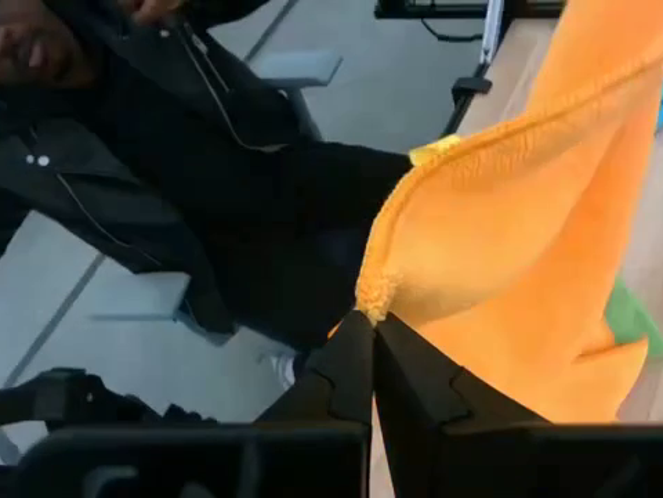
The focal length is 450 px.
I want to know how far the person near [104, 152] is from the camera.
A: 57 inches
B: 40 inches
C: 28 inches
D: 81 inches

C

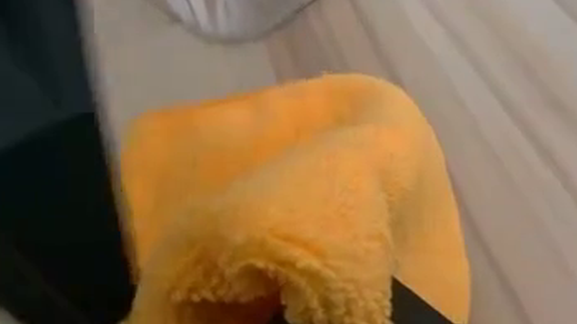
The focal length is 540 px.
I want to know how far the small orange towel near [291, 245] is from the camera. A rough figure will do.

3 inches.

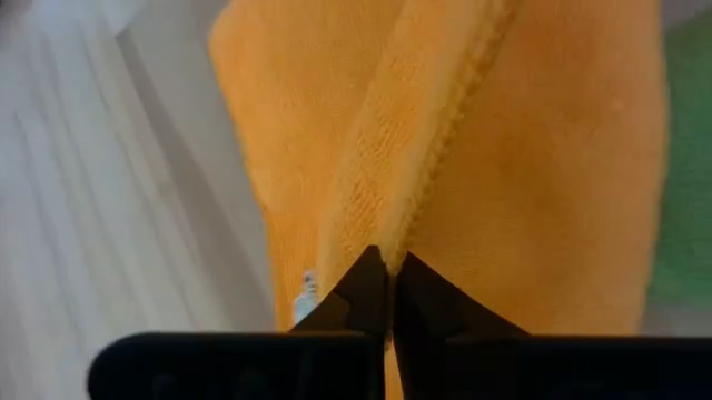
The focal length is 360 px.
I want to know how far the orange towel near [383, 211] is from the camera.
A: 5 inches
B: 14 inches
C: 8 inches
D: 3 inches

A

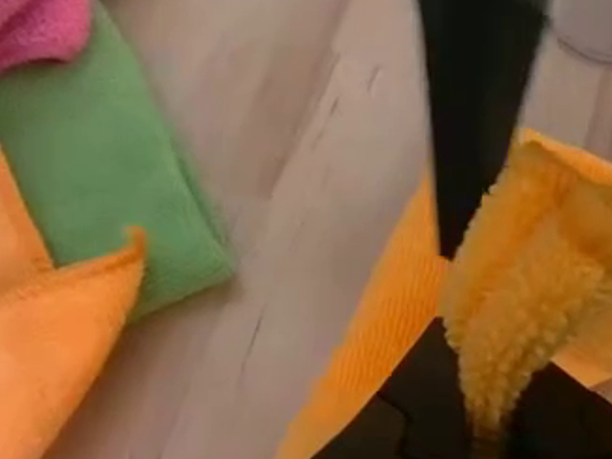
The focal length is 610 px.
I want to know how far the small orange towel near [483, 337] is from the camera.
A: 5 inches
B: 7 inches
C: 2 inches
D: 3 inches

D

